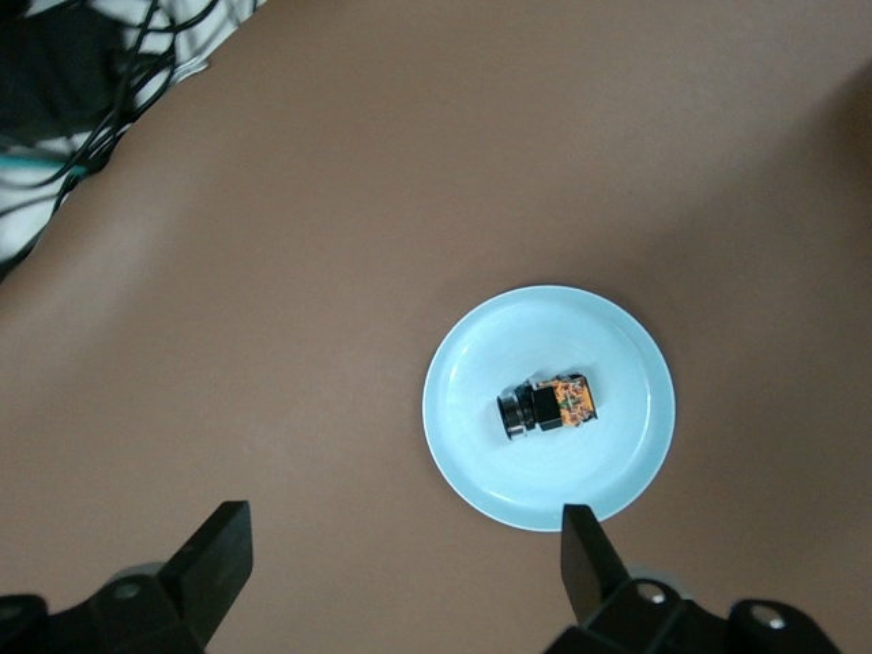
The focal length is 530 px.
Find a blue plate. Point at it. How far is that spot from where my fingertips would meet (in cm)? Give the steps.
Where the fingertips would meet: pixel (407, 532), depth ≈ 16.4 cm
Blue plate: pixel (537, 333), depth ≈ 40.1 cm
Forward = object depth - fingertip depth = 40.1 - 16.4 = 23.7 cm
Right of the fingertips ≈ 8.4 cm
Down from the fingertips ≈ -6.2 cm
Total distance = √(forward² + right² + down²) = √(23.7² + 8.4² + (-6.2)²) = 25.9 cm
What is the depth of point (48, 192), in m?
0.436
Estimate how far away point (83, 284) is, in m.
0.446
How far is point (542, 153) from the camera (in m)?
0.401
